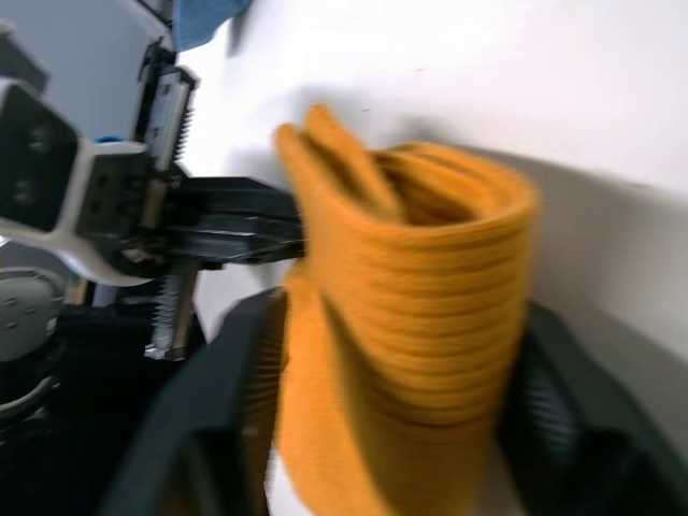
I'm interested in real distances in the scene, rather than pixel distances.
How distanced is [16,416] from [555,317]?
33.9cm

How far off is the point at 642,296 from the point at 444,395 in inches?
1.49

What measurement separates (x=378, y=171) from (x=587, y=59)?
4.8cm

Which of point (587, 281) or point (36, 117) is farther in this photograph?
point (36, 117)

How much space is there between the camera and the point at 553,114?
0.088 meters

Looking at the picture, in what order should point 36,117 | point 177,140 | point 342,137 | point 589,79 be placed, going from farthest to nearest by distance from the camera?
point 177,140 > point 36,117 > point 342,137 > point 589,79

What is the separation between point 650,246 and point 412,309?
4.4cm

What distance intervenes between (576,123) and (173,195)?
0.480 ft

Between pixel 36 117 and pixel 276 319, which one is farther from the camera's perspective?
pixel 36 117

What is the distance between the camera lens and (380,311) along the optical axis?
0.068 meters

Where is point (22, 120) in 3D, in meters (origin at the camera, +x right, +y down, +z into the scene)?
(-0.102, -0.044, 0.131)

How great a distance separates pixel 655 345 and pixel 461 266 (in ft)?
0.120

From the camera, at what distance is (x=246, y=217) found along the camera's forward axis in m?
0.150

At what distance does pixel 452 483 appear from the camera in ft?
0.247

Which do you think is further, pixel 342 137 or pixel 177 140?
pixel 177 140

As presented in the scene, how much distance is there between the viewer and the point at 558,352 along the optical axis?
69 millimetres

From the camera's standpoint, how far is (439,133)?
11.2 cm

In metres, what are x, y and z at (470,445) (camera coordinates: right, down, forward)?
(0.023, 0.033, 0.074)

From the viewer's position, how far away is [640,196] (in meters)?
0.073

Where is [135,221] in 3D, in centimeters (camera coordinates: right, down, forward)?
(-8.1, -1.4, 16.5)

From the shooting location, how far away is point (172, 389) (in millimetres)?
66

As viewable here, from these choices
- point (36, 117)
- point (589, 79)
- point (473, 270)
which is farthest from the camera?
point (36, 117)

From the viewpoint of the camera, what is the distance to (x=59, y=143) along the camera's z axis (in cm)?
14.3
